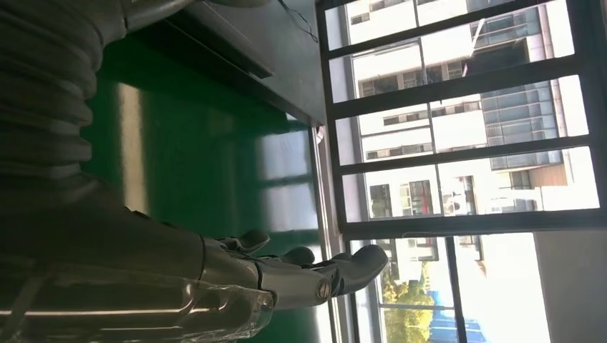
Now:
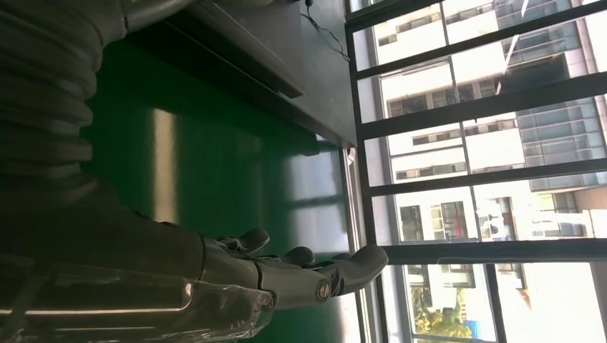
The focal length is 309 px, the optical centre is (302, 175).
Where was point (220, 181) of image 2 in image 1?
[191, 160]
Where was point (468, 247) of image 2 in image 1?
[431, 222]
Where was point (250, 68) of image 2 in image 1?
[219, 48]
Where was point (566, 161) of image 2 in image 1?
[522, 142]
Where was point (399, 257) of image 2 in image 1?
[367, 232]
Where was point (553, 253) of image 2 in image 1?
[507, 226]
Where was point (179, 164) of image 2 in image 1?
[150, 143]
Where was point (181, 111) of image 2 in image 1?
[148, 86]
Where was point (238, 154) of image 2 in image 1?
[209, 134]
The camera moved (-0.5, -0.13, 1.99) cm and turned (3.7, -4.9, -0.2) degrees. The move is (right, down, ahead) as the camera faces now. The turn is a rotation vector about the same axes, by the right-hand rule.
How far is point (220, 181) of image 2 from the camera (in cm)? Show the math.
Match in image 1: (191, 160)
Lens distortion: small
Corrected for the turn = (191, 160) rotated by (-3.7, 4.9, 0.2) degrees = (220, 180)
Disparity in y = 180 − 181 = -1 px, too small to triangulate
Depth by eye ≈ 38.1 cm
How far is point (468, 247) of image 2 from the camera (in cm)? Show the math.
Match in image 1: (431, 222)
Lens distortion: small
Corrected for the turn = (431, 222) rotated by (-3.7, 4.9, 0.2) degrees = (465, 246)
Disparity in x = 465 − 468 = -3 px, too small to triangulate
Depth by eye ≈ 213.7 cm
